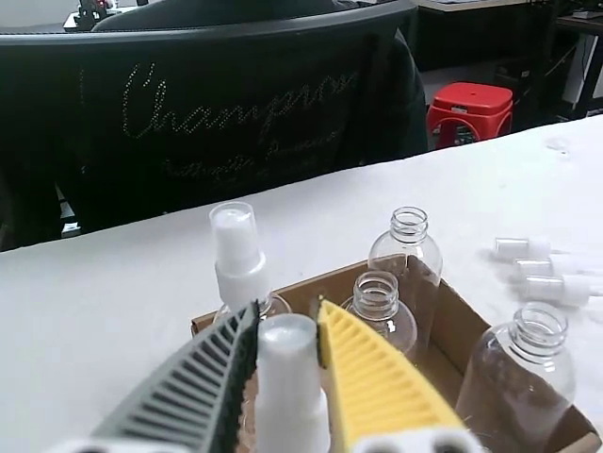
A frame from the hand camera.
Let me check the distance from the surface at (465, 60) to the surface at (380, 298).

95.1 in

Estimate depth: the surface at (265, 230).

18.7 in

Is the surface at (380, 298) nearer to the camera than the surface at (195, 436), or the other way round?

the surface at (195, 436)

